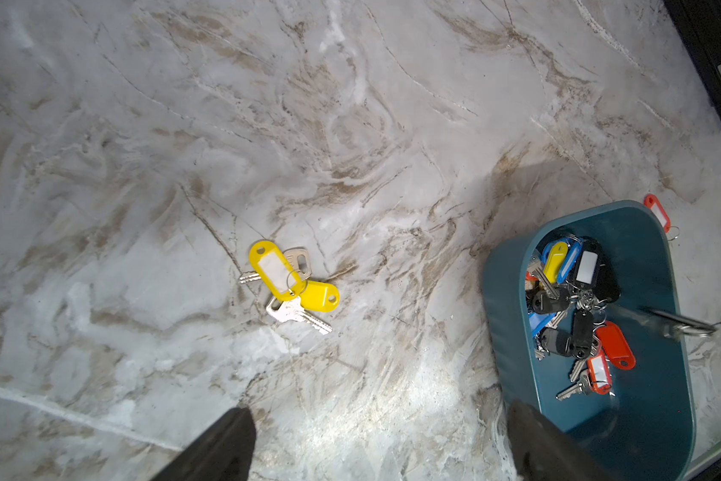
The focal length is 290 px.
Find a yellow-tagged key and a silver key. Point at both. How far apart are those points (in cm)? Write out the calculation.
Yellow-tagged key: at (282, 280), depth: about 21.3 cm
Silver key: at (291, 310), depth: about 22.4 cm
Difference across the image: about 2.3 cm
Depth difference = 22.4 - 21.3 = 1.1 cm
Distance = sqrt(difference across the image^2 + depth difference^2) = sqrt(2.3^2 + 1.1^2) = 2.5 cm
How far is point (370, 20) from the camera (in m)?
0.24
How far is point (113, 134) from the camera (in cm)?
19.4
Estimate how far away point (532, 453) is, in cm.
8.0
